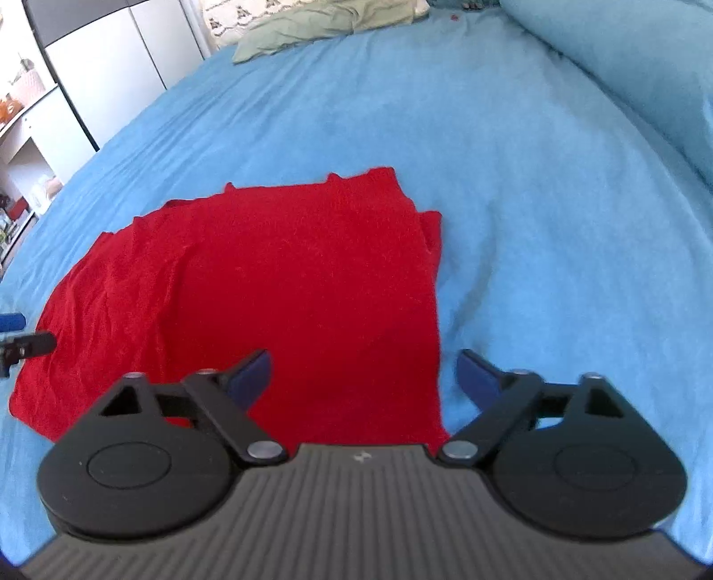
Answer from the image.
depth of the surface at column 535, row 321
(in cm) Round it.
about 18 cm
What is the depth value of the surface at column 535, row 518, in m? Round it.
about 0.04 m
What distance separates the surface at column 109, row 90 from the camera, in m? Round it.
about 0.83 m
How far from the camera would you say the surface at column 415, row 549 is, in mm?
about 35 mm
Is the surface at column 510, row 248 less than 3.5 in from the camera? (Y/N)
N
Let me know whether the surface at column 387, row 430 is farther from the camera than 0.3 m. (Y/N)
N
